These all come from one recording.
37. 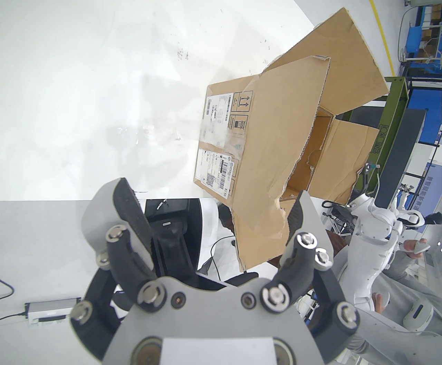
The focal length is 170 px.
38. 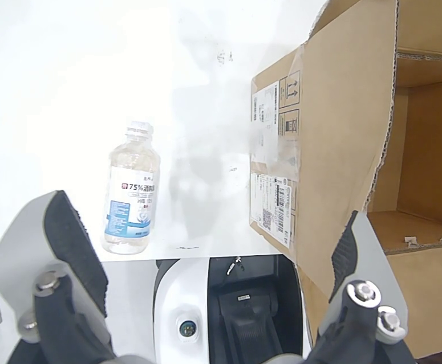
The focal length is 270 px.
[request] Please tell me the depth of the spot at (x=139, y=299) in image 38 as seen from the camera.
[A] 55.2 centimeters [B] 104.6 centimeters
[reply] B
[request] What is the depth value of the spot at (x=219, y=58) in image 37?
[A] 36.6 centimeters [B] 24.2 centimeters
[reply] A
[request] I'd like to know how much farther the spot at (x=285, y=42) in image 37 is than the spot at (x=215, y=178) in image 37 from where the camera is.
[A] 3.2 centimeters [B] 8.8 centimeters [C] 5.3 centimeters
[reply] B
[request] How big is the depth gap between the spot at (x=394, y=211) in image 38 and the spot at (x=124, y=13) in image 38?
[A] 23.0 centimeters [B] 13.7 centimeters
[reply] B
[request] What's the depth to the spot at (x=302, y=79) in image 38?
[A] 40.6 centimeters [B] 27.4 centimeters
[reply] B
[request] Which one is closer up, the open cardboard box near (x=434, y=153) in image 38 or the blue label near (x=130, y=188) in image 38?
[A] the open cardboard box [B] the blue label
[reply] B
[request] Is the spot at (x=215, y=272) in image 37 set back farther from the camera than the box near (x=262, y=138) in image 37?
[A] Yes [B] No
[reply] A
